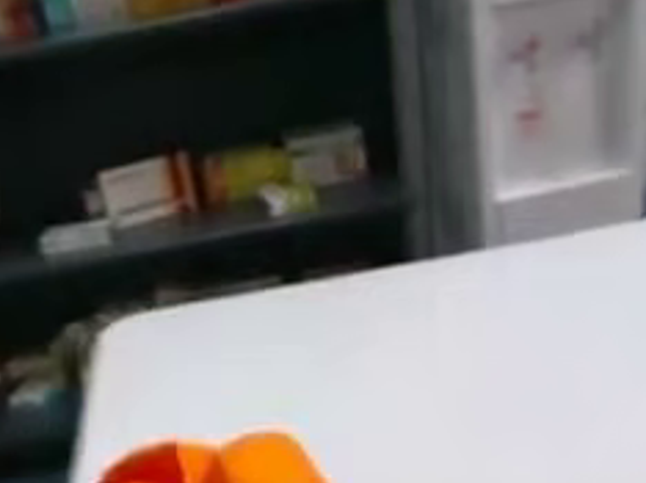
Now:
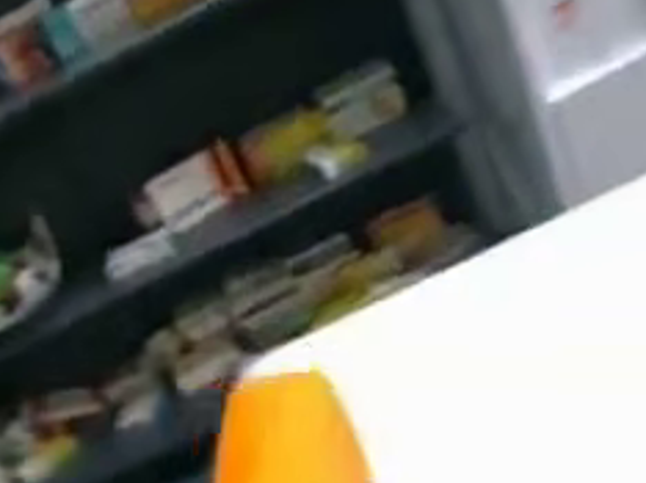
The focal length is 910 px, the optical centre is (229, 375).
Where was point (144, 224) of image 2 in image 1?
[88, 211]
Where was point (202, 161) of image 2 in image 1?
[160, 167]
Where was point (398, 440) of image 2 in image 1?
[218, 417]
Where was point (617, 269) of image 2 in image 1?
[468, 317]
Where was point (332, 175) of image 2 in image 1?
[279, 213]
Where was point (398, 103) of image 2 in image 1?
[360, 165]
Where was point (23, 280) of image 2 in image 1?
out of view
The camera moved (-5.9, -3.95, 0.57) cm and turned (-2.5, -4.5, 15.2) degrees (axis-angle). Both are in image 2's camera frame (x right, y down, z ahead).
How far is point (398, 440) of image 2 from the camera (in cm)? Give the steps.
Match in image 1: (218, 417)
Lens distortion: small
Corrected for the turn = (218, 417) rotated by (2.5, 4.5, -15.2) degrees = (295, 370)
Parallax in x = 295 - 398 = -103 px
Pixels from centre = 295 - 229 = 66 px
Depth = (focal length × move right - pixels from centre × move ahead) / parallax = (910 × (-5.9) - 66 × 0.57) / (-103) = (-5369 - 37.62) / (-103) = -5406.62 / (-103) = 52.5 cm
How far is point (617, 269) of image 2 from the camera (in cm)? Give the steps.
Match in image 1: (468, 317)
Lens distortion: small
Corrected for the turn = (468, 317) rotated by (2.5, 4.5, -15.2) degrees = (517, 204)
Parallax in x = 517 - 617 = -100 px
Pixels from centre = 517 - 229 = 288 px
Depth = (focal length × move right - pixels from centre × move ahead) / parallax = (910 × (-5.9) - 288 × 0.57) / (-100) = (-5369 - 164.16) / (-100) = -5533.16 / (-100) = 55.3 cm
